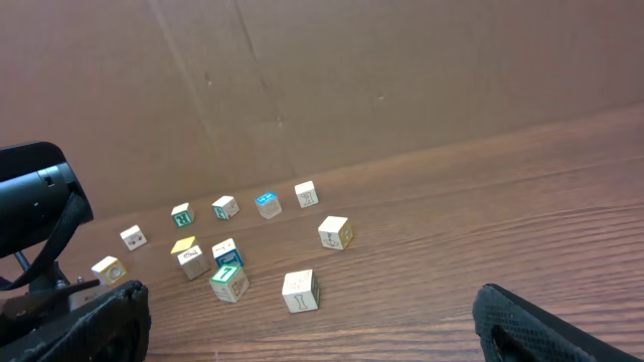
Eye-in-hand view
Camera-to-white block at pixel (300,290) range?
12.8 inches
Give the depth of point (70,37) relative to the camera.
23.6 inches
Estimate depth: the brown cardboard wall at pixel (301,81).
22.9 inches
